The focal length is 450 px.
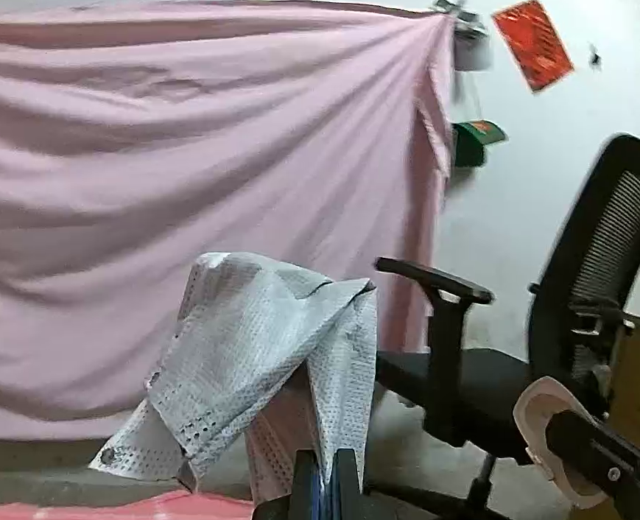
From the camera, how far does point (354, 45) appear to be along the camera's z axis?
110.4cm

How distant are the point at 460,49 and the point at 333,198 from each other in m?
0.612

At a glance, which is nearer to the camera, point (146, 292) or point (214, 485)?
point (146, 292)

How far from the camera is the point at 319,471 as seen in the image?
0.350 ft

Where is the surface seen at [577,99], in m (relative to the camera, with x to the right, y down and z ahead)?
(0.984, -0.676, 1.484)

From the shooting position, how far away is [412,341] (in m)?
1.181

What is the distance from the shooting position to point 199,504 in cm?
33.5

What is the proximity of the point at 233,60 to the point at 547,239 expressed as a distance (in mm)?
1164

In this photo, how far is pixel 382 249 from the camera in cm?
121.1

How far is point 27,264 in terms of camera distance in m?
0.843

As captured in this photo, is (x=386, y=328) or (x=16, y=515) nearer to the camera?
(x=16, y=515)

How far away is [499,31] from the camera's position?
1.323m

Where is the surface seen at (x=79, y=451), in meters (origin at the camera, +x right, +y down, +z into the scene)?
(-0.621, 0.463, 0.960)

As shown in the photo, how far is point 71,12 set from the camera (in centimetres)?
83.6

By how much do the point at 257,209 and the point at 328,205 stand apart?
0.586 feet

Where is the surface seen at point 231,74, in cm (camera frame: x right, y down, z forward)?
(-20.2, -44.3, 99.0)

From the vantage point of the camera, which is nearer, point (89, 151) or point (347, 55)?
point (89, 151)

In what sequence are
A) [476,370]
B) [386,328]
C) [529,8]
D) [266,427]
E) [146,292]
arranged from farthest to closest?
[529,8], [386,328], [146,292], [476,370], [266,427]

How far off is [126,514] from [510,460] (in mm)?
1596

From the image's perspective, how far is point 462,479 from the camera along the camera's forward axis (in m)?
1.406

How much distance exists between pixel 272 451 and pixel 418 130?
1.179 metres

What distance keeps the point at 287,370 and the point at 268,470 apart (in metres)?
0.036

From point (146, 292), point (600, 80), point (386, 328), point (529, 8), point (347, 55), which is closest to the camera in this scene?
point (146, 292)
